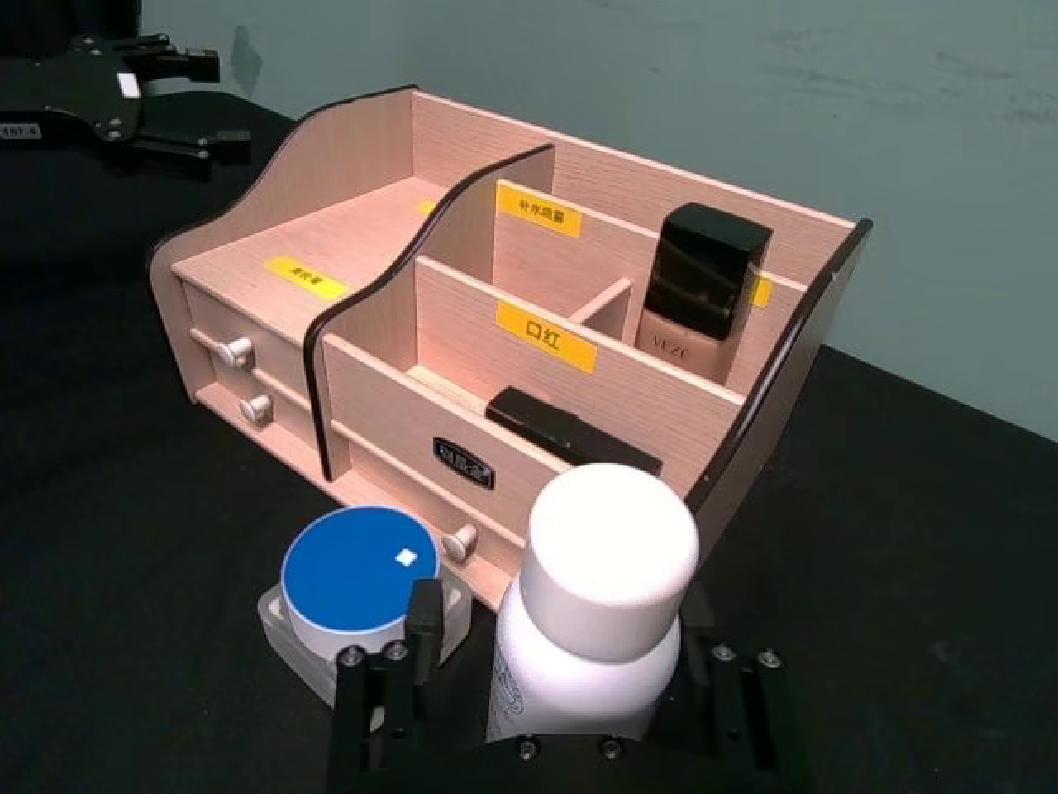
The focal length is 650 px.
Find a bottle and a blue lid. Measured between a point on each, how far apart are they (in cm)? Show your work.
Bottle: pixel (586, 657), depth ≈ 13.3 cm
Blue lid: pixel (354, 563), depth ≈ 22.6 cm
Gap in the image plane ≈ 7.2 cm
Depth gap = 22.6 − 13.3 = 9.3 cm
Distance = √(gap in the image plane² + depth gap²) = √(7.2² + 9.3²) = 11.8 cm
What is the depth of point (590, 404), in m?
0.272
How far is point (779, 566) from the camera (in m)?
0.306
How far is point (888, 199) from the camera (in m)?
0.407
